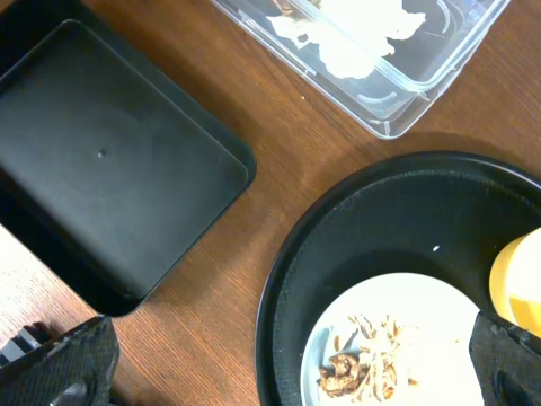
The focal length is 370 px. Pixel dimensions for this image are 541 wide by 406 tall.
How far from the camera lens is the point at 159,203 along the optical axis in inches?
14.04

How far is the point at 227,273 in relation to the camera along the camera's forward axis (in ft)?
1.15

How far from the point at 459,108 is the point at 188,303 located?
0.34m

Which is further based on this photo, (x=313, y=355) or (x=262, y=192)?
(x=262, y=192)

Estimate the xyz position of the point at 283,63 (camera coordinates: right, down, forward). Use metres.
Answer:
(0.014, -0.144, 0.378)

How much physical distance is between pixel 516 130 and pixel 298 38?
0.25 m

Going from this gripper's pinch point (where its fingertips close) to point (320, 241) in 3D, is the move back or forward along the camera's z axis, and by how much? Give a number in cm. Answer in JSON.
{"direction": "forward", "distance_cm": 25.6}

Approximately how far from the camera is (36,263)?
0.35 meters

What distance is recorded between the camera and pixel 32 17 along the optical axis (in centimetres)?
36.0

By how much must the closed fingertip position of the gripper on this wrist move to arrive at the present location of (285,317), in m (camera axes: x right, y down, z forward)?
(0.009, 0.073, 0.248)

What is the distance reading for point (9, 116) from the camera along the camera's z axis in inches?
14.53

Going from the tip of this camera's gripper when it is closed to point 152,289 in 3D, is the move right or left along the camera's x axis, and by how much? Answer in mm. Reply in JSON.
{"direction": "left", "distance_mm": 105}

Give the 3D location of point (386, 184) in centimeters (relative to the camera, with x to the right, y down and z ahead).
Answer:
(11.5, -1.8, 35.7)

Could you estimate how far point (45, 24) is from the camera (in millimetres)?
373

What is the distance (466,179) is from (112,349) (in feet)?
1.18

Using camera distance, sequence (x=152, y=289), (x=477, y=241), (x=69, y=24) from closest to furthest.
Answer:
(x=152, y=289) < (x=477, y=241) < (x=69, y=24)

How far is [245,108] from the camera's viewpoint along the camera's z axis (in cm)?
37.2

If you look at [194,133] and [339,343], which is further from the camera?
[194,133]

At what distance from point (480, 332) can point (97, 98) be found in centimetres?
38.4

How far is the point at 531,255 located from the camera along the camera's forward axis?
1.069 ft

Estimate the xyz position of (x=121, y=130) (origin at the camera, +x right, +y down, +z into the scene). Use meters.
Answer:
(-0.144, -0.071, 0.366)

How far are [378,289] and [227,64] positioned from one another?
0.27 metres

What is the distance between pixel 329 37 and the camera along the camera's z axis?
35.9 centimetres

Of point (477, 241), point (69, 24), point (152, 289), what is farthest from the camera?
point (69, 24)

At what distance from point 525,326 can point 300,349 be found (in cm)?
21.7

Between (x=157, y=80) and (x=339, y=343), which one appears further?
(x=157, y=80)

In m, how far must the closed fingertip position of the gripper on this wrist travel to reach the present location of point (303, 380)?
0.26
